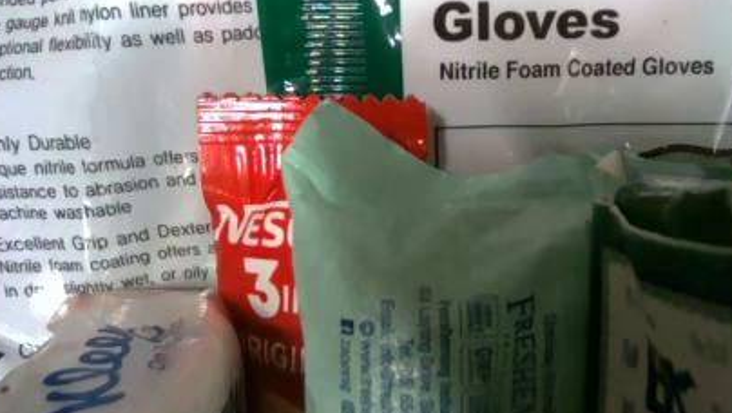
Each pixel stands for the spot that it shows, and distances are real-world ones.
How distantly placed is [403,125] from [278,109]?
0.058ft

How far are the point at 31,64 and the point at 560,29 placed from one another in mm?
75

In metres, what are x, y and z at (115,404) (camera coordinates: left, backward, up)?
(0.029, -0.072, -0.023)

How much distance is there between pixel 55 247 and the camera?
94 millimetres

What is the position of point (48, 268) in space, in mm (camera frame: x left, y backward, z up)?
(47, -95, -9)

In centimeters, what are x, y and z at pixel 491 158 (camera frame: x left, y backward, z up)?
(-1.9, -8.6, 0.7)

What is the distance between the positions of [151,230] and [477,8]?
0.058m

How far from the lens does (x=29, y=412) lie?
0.072 meters

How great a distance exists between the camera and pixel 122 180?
9.0 centimetres

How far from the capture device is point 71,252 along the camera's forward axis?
94 millimetres

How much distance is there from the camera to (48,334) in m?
0.098

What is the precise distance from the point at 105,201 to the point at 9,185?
1.4cm

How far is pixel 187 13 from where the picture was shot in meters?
0.083

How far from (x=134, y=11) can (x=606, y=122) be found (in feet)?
0.220

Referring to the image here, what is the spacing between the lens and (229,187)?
8.7 cm

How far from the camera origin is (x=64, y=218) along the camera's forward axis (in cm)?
9.2

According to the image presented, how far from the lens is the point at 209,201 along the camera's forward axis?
0.289 feet
